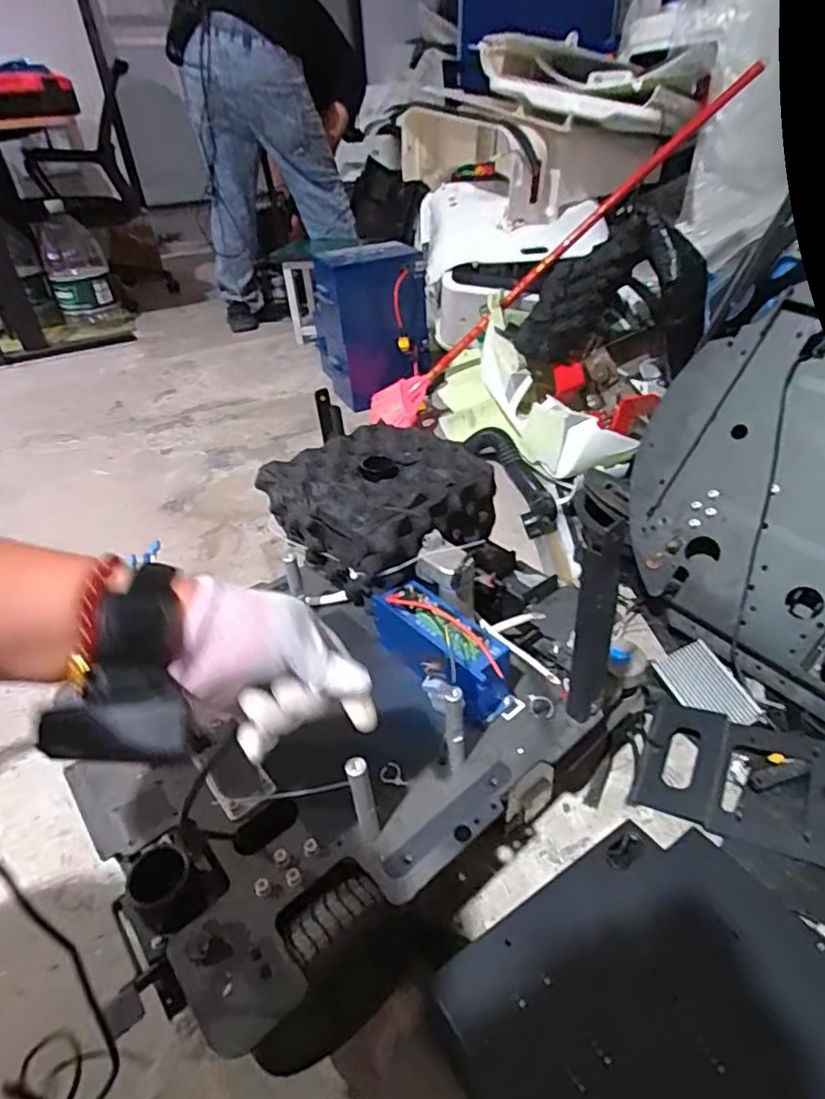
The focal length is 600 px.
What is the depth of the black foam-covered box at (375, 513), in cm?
69.1
